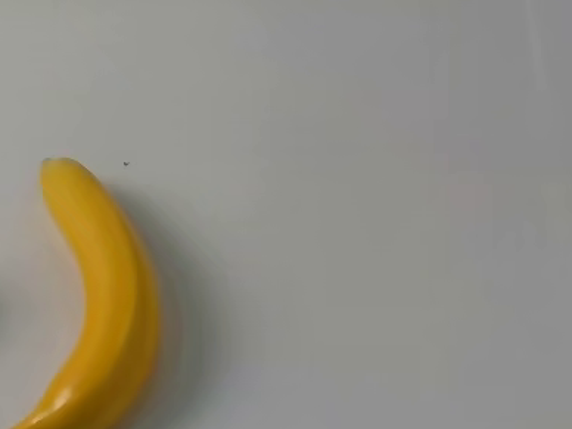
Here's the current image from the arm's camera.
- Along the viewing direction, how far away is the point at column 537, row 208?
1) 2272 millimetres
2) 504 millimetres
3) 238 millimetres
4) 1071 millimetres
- 2
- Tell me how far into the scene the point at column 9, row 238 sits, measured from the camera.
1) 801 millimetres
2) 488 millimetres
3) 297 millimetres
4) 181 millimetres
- 2
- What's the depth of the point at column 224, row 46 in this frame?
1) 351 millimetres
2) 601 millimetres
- 2
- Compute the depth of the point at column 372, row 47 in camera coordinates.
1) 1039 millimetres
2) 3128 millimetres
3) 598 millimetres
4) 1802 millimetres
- 3
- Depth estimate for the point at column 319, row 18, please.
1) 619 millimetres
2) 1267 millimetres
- 1
